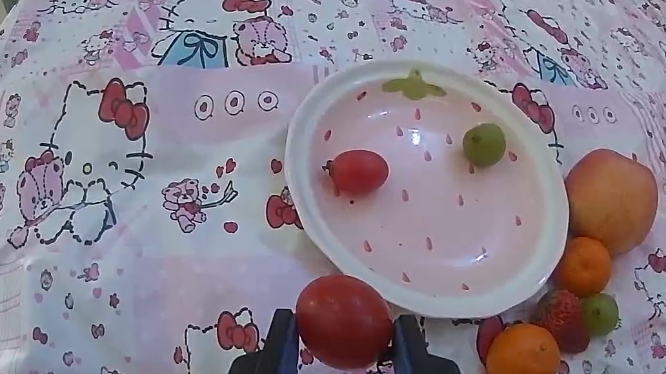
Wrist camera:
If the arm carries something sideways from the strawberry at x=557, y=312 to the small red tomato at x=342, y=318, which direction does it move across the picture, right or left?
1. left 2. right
1.
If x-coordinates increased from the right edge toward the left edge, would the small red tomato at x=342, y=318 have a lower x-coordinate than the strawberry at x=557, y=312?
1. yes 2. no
2.
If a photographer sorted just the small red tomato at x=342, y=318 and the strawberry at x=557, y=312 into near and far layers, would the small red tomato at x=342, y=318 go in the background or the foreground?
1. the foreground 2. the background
1.
